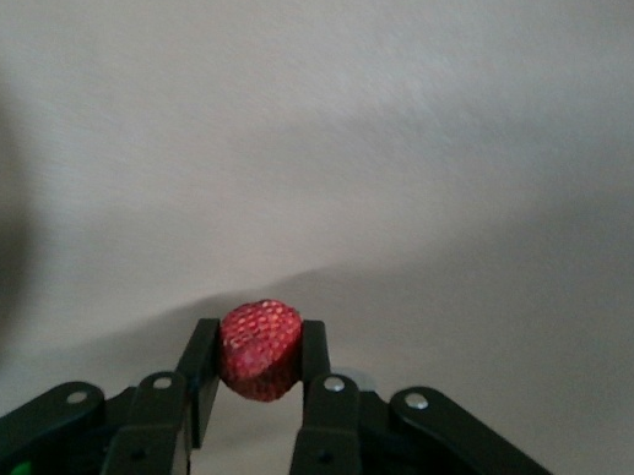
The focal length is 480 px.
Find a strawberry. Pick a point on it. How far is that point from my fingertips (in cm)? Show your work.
Where the fingertips would meet: pixel (259, 365), depth: about 16.4 cm
Strawberry: pixel (258, 348), depth: about 14.4 cm
Forward = object depth - fingertip depth = 14.4 - 16.4 = -2.0 cm
Right of the fingertips: about 0.1 cm
Down from the fingertips: about -1.3 cm
Distance = sqrt(forward^2 + right^2 + down^2) = sqrt((-2.0)^2 + 0.1^2 + (-1.3)^2) = 2.4 cm
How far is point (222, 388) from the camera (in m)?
0.186
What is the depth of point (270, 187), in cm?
18.6
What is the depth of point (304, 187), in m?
0.187
